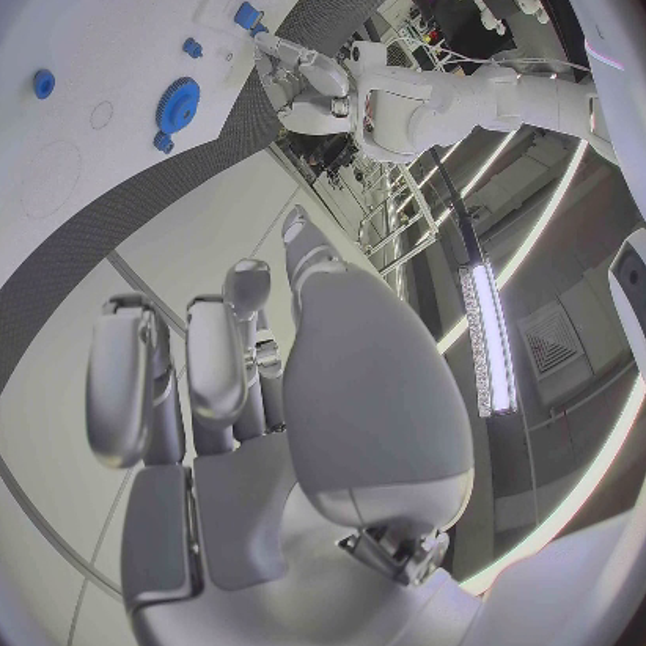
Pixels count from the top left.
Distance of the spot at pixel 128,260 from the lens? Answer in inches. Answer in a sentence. Seen from the camera, the spot at pixel 128,260 lies at a depth of 28.8 in.
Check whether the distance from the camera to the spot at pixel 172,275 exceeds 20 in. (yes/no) Yes
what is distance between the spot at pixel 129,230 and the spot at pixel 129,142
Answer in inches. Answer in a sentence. Measured in 3D, the distance from the spot at pixel 129,230 to the spot at pixel 129,142 is 6.3 in.
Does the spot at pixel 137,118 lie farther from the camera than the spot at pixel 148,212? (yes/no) No
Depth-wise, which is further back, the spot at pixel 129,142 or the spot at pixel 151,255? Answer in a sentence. Between the spot at pixel 129,142 and the spot at pixel 151,255, the greater distance from the camera belongs to the spot at pixel 151,255.
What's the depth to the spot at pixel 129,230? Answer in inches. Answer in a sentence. In this image, the depth of the spot at pixel 129,230 is roughly 9.5 in.
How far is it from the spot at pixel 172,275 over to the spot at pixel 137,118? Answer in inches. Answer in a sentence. The spot at pixel 172,275 and the spot at pixel 137,118 sit about 37.5 in from each other.
